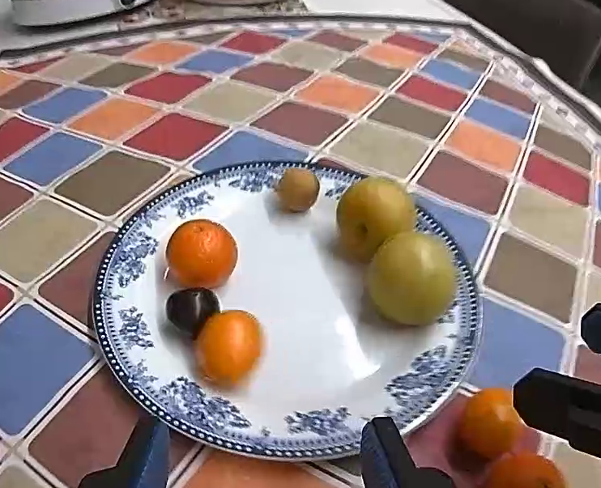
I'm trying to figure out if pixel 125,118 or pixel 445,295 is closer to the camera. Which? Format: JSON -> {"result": "pixel 445,295"}
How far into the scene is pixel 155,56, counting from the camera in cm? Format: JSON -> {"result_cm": 54.6}
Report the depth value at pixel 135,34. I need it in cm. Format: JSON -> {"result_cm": 60.8}
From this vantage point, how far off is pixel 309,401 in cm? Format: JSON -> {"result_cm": 22.8}
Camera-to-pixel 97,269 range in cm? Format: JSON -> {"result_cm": 28.9}
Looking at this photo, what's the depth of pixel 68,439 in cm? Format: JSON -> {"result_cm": 20.6}
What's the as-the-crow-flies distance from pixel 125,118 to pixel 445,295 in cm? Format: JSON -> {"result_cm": 32.7}
